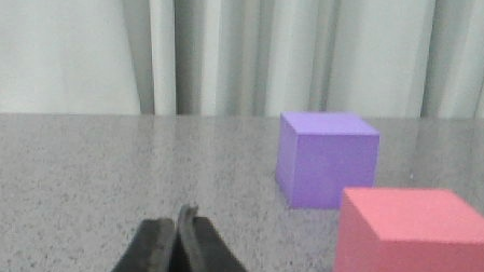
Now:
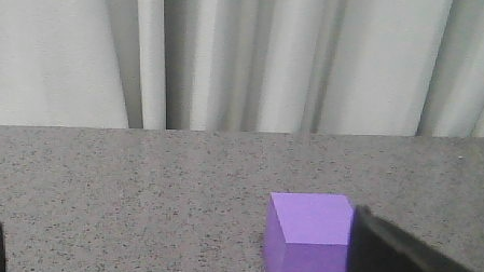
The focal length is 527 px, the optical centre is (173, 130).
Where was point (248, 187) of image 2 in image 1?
[259, 146]
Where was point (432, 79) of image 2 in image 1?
[429, 64]
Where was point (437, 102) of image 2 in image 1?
[436, 86]
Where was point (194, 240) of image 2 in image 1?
[208, 174]
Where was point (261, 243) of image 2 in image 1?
[274, 174]
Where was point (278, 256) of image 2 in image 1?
[291, 159]
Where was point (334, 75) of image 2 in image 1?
[336, 64]
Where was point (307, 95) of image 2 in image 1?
[311, 81]
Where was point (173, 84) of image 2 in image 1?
[182, 76]
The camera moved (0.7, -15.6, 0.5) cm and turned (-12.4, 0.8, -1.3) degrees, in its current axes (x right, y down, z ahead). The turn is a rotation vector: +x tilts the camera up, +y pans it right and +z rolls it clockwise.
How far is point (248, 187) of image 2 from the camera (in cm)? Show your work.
Same point in image 1: (259, 146)
Lens distortion: small
With the camera's turn undone = (259, 146) rotated by (12.4, -0.8, 1.3) degrees = (254, 33)
Parallax in y = 33 − 187 = -154 px
Pixels from centre = 33 − 130 = -97 px
Depth = (focal length × move down − pixels from centre × move ahead) ÷ parallax = (527 × (-15.6) − (-97) × 0.5) ÷ (-154) = (-8221.2 − (-48.5)) ÷ (-154) = -8172.7 ÷ (-154) = 53.1 cm
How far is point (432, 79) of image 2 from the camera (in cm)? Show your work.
Same point in image 1: (429, 64)
Lens distortion: small
With the camera's turn undone = (429, 64) rotated by (12.4, -0.8, 1.3) degrees = (436, -50)
Parallax in y = -50 − 79 = -129 px
Pixels from centre = -50 − 130 = -180 px
Depth = (focal length × move down − pixels from centre × move ahead) ÷ parallax = (527 × (-15.6) − (-180) × 0.5) ÷ (-129) = (-8221.2 − (-90)) ÷ (-129) = -8131.2 ÷ (-129) = 63.0 cm
